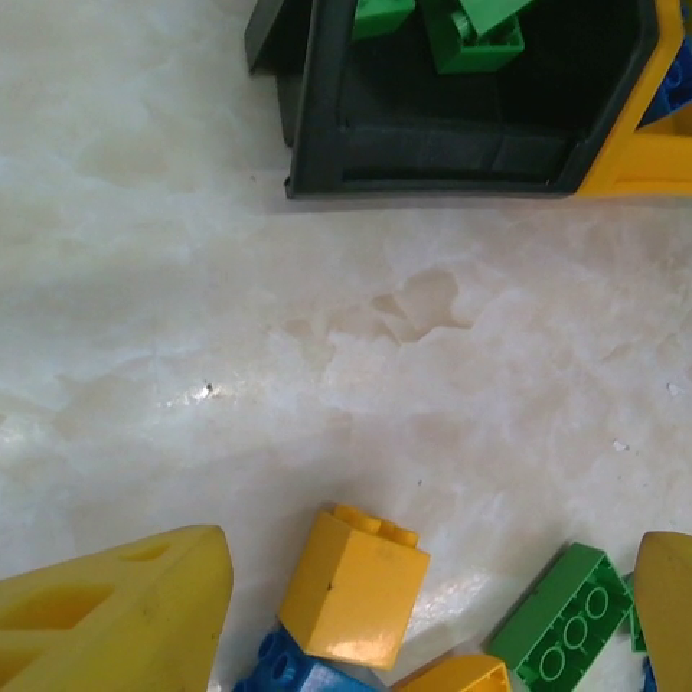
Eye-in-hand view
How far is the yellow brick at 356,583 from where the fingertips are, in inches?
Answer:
The yellow brick at 356,583 is 3.7 in away.
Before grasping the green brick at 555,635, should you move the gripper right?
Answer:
Yes
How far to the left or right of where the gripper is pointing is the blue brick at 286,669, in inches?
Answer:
Should be 1.7 in left.
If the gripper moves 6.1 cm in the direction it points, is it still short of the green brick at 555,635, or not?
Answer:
Yes
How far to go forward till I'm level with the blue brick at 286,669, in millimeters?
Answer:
41 mm more.
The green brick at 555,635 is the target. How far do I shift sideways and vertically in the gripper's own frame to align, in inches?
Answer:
Shift 2.0 in right and 5.3 in down.
